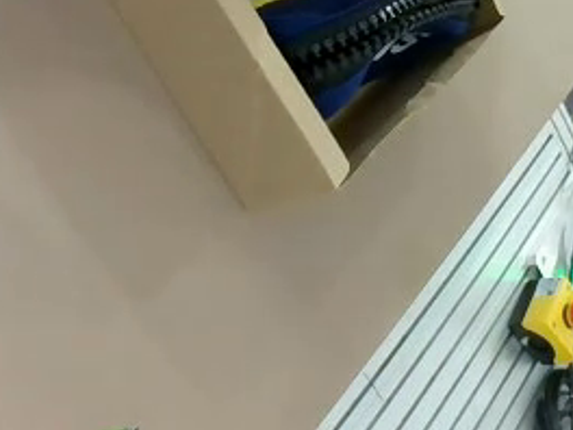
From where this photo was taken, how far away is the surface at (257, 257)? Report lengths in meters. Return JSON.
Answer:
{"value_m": 0.499}
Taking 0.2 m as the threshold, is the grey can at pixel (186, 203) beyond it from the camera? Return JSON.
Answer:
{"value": null}
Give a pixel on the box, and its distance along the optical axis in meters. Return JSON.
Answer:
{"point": [233, 77], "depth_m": 0.430}
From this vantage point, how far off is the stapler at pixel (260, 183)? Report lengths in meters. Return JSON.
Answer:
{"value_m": null}
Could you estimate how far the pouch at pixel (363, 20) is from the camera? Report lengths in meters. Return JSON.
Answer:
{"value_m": 0.440}
